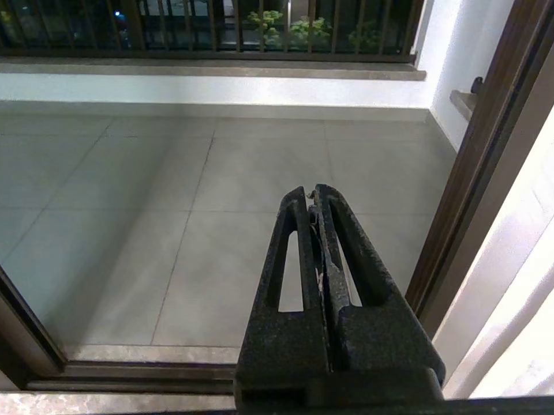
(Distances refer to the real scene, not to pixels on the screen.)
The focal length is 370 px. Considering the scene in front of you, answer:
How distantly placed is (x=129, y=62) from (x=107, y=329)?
59.72 inches

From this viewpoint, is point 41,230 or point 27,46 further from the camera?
point 27,46

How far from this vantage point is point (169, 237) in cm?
133.6

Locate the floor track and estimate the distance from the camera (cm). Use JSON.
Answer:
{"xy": [142, 374], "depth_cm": 100.9}

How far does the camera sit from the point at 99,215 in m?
1.42

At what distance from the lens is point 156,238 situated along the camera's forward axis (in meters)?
1.33

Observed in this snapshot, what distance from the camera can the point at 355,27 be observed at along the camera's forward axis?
6.406 feet

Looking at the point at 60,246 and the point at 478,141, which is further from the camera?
the point at 60,246

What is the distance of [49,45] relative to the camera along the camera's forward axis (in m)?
2.09

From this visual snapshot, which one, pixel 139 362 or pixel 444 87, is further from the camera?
pixel 444 87

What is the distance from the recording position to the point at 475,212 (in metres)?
0.66

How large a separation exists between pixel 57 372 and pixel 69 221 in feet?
1.92

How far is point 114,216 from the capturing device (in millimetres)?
1416

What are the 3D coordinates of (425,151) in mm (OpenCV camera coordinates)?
(658, -247, 1624)

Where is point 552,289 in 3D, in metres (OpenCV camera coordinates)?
(0.454, 0.135, 0.592)

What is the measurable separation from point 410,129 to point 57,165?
161.9 cm

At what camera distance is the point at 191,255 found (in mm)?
1282

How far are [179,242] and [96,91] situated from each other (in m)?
1.24
